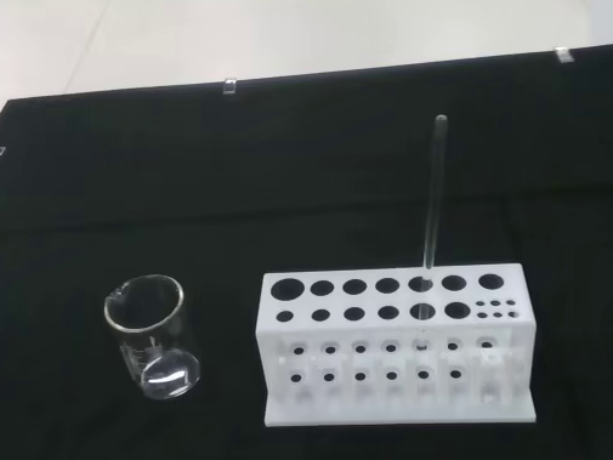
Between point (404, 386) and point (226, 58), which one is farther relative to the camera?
point (226, 58)

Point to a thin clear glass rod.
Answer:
(433,193)

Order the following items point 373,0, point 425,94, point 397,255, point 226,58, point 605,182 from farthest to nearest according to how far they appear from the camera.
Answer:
point 373,0 → point 226,58 → point 425,94 → point 605,182 → point 397,255

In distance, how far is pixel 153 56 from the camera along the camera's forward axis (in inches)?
109.16

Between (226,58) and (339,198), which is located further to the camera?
(226,58)

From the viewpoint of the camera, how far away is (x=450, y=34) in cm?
266.0

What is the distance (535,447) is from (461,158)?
419mm

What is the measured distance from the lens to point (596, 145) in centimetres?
91.7

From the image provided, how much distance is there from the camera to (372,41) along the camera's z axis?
2.68m

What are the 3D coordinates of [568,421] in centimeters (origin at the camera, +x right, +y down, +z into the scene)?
(21.9, 16.0, 61.9)

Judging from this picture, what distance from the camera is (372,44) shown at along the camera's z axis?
2.67 m

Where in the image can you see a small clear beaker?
[154,336]

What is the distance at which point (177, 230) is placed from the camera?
2.870 feet

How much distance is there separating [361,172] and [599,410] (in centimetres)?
41.4

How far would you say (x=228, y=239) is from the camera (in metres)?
0.85

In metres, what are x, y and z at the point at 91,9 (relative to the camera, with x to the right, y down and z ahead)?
(-0.905, -0.934, 3.172)

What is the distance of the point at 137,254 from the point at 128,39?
7.395ft

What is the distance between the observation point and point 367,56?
2.60 m

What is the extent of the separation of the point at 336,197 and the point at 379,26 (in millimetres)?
2028

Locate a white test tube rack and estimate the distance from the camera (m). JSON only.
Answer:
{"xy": [397, 345], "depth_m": 0.619}
